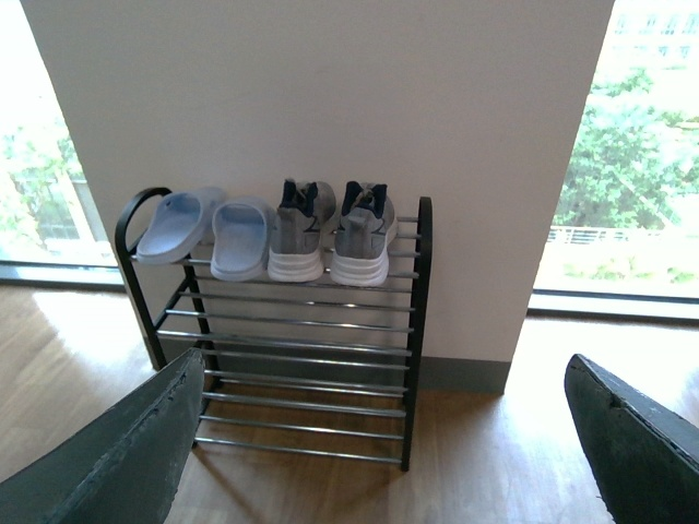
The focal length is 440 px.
What's the depth of the spot at pixel (672, 132) in this frame (inches)?
=> around 39.7 inches
is there a rack here
=> yes
Depth to the spot at pixel (631, 229), please. In inches, please.
=> around 46.7 inches
